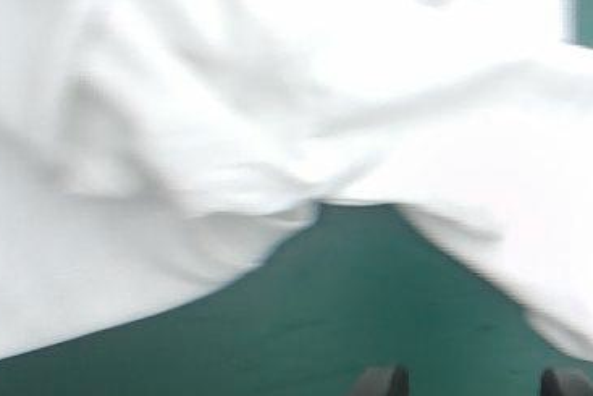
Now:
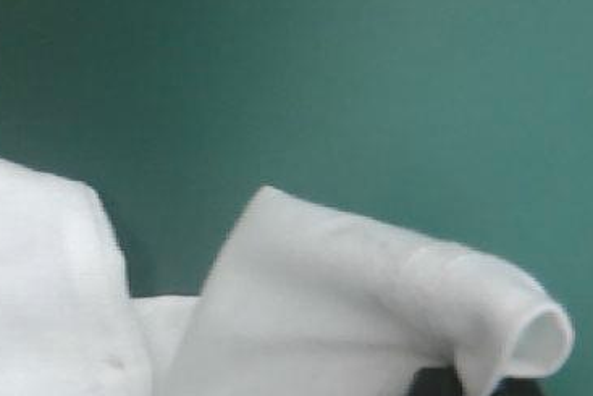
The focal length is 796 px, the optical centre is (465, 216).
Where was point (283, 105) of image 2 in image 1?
out of view
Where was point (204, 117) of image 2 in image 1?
out of view
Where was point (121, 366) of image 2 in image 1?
out of view
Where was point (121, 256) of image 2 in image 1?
out of view
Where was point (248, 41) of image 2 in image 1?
out of view
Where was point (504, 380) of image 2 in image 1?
on the gripper
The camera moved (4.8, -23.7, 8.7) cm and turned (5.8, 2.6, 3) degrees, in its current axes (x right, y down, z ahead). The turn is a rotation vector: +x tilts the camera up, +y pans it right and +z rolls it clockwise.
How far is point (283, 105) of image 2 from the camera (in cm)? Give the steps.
In image 1: out of view, so can't triangulate
Depth by eye ~ 19.7 cm
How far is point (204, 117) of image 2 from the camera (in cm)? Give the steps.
In image 1: out of view, so can't triangulate
Depth by eye ~ 19.5 cm
